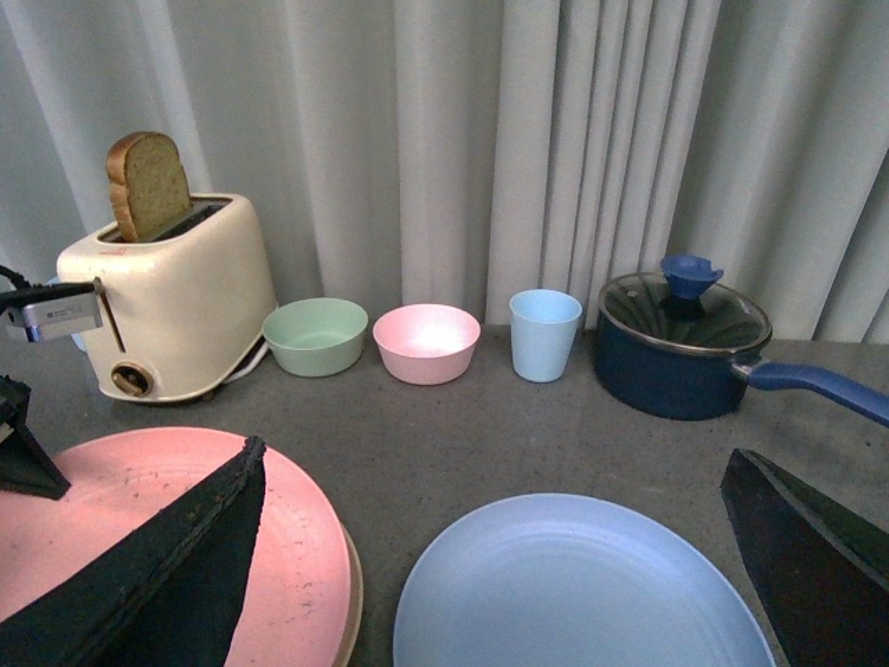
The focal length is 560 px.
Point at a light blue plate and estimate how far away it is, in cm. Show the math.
Position in the image: (553, 580)
Edge pixels: (407, 580), (725, 580)
Size in the image = 725 - 407 = 318 px
Actual size ≈ 20.8 cm
Distance = focal length · actual size / size in the image = 560 · 20.8 / 318 = 36.6 cm
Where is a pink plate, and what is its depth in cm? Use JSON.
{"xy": [125, 475], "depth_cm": 40.8}
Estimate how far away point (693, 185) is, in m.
0.61
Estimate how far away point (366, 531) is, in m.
0.42
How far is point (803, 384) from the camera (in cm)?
45.7
